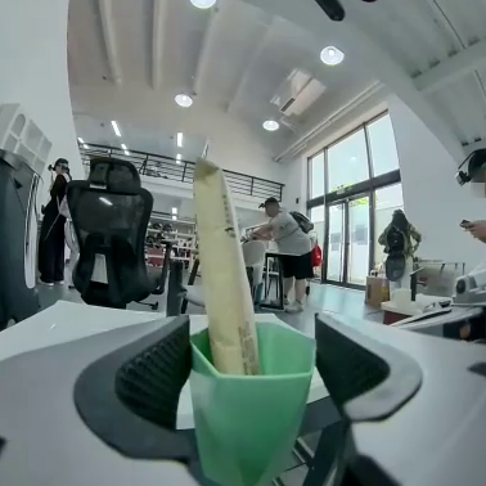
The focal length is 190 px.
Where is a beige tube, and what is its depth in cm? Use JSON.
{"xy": [224, 280], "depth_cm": 10.9}
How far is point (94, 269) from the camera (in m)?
0.83
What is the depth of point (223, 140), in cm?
617.9
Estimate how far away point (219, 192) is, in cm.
12.2
